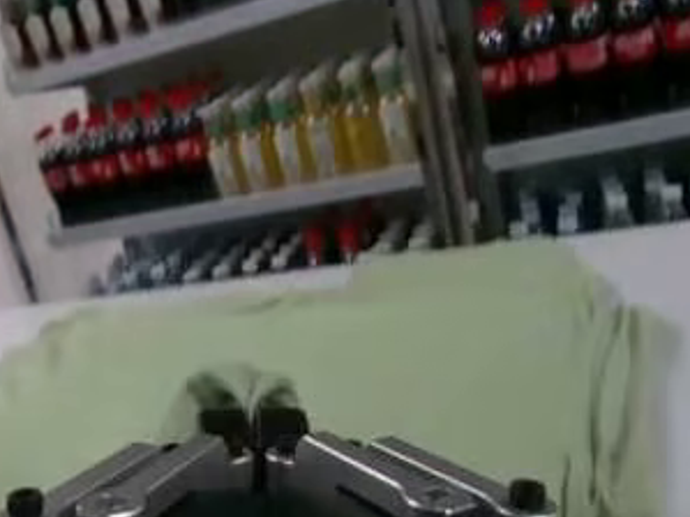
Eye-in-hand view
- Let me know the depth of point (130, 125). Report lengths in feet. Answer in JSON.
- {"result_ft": 5.2}
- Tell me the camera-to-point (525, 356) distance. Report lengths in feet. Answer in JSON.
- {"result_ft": 1.7}
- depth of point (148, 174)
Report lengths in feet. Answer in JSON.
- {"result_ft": 5.3}
